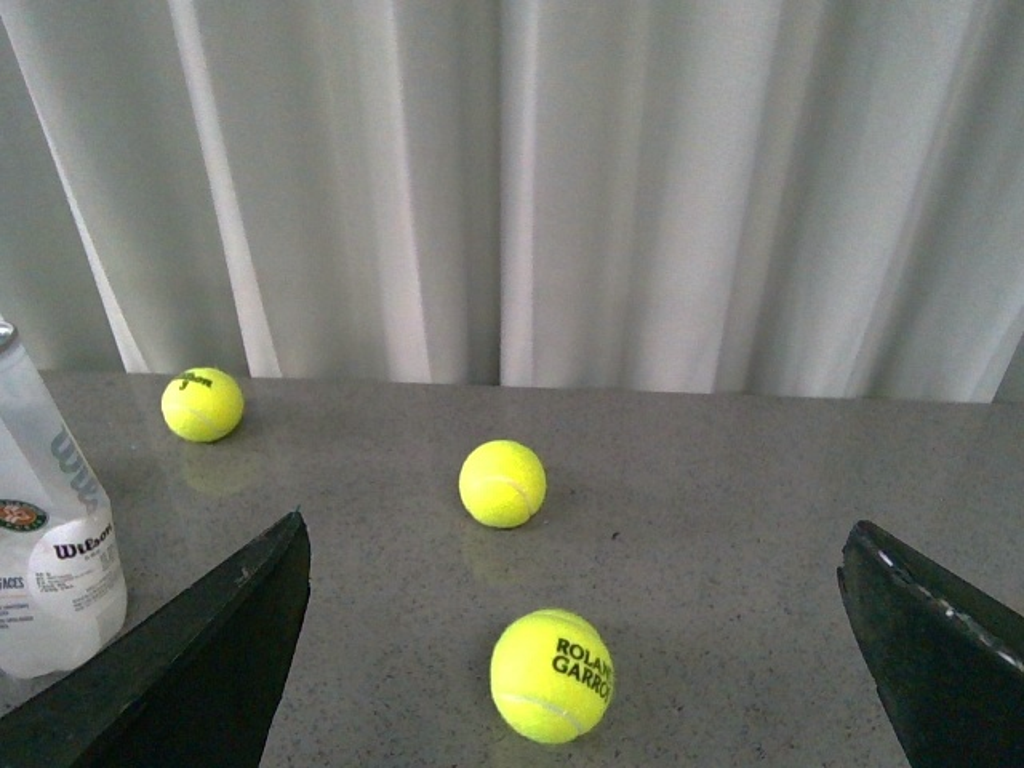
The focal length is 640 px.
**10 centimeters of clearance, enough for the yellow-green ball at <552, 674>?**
Yes

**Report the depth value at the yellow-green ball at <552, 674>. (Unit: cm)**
32.0 centimeters

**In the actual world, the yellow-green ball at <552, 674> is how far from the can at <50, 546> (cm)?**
27.8 centimeters

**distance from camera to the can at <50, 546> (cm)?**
34.2 centimeters

